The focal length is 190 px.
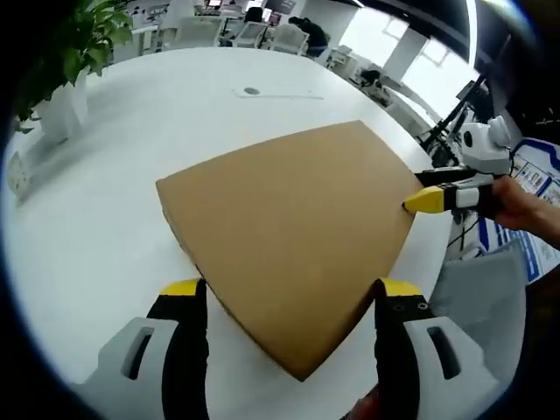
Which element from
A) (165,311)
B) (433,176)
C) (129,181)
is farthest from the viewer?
(433,176)

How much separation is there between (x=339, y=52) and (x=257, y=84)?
15.348 feet

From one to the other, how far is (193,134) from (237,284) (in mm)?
260

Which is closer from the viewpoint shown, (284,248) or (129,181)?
(284,248)

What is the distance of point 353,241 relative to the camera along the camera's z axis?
0.129 metres

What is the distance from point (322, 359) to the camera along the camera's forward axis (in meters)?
0.076

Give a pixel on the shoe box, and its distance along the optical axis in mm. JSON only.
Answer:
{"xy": [293, 236], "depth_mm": 115}

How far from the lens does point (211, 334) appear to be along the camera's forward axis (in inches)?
5.21

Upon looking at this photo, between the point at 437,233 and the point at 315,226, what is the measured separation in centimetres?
42.4

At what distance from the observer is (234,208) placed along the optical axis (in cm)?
11.2

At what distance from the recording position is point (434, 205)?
6.11 inches

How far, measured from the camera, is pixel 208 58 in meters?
0.487

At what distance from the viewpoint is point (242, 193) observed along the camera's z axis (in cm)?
12.0

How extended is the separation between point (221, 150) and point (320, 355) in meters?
0.272

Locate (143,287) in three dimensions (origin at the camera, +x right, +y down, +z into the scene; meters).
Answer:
(-0.146, 0.084, 0.129)

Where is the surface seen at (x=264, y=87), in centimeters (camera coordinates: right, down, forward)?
(-6.4, -31.0, 42.8)

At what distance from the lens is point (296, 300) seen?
0.093 meters

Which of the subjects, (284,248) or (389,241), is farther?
(389,241)
